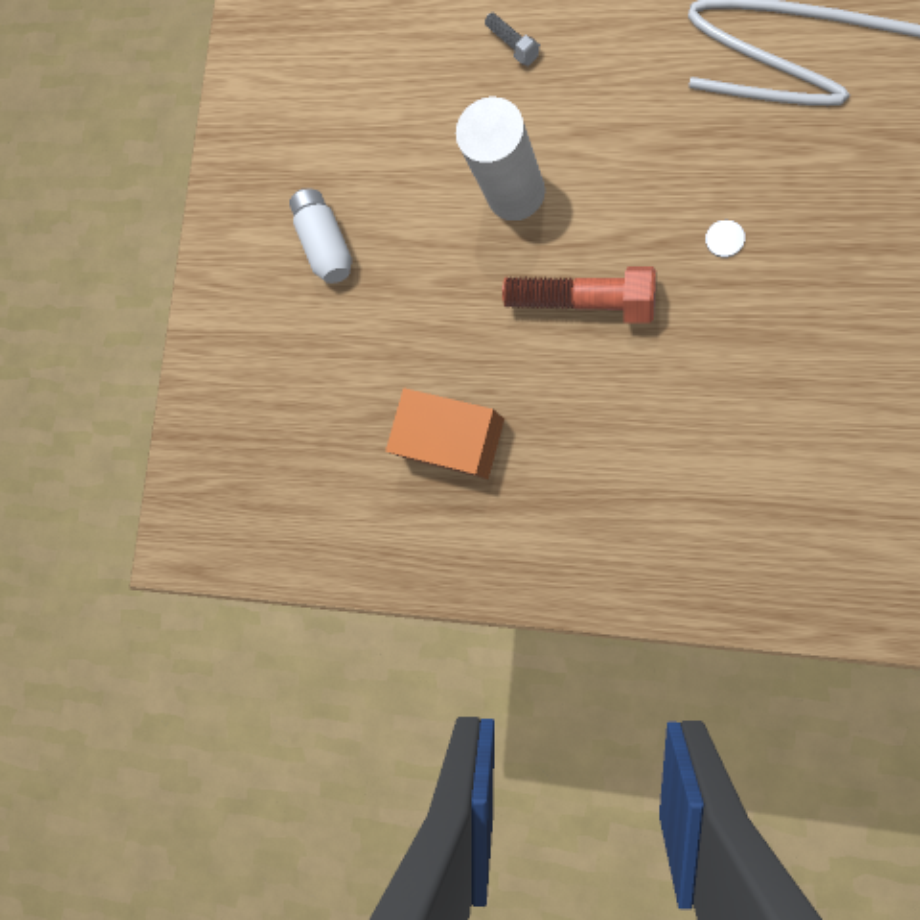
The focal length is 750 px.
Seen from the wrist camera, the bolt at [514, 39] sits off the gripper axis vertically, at 20 centimetres up.
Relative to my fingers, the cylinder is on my left.
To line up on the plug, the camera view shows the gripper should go up.
